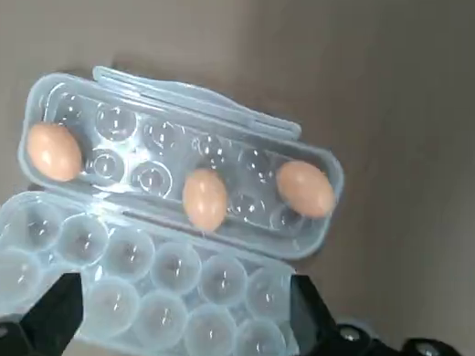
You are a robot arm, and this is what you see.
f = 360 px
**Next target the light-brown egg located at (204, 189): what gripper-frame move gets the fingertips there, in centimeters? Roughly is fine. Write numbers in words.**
Right: zero centimetres, up: one centimetre and forward: seventeen centimetres.

